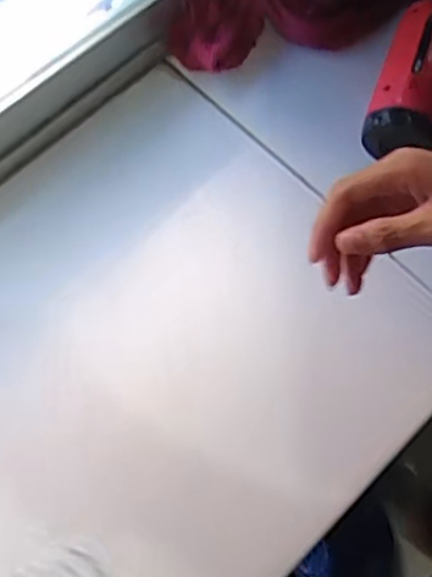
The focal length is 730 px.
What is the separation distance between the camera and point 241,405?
61.3 centimetres

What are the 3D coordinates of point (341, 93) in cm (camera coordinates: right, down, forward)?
(12.1, -18.8, 68.4)

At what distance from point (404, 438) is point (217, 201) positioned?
0.858 feet

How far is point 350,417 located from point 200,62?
1.169 ft

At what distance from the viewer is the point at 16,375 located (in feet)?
2.026

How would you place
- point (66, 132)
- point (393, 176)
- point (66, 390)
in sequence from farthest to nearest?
point (66, 132), point (66, 390), point (393, 176)

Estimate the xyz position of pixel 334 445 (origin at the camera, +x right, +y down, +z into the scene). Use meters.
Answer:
(0.096, 0.125, 0.589)

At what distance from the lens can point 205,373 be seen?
24.63 inches

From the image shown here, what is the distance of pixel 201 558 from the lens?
0.550 meters

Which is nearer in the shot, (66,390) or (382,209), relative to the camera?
(382,209)

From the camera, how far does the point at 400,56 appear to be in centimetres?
61.9

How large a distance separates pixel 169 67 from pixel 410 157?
0.365 m

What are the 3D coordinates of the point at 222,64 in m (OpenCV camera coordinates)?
(0.007, -0.217, 0.694)

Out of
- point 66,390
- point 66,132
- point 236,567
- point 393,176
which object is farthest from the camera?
point 66,132

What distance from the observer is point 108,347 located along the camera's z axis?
0.628m

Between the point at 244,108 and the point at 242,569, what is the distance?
401 mm

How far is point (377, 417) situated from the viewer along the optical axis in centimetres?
59.3

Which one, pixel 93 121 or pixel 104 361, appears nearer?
pixel 104 361

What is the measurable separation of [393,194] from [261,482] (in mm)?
271

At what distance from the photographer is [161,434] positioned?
1.976 feet

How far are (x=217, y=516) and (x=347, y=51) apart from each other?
17.33 inches

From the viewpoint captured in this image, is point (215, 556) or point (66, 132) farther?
point (66, 132)

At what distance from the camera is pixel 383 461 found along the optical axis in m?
0.576
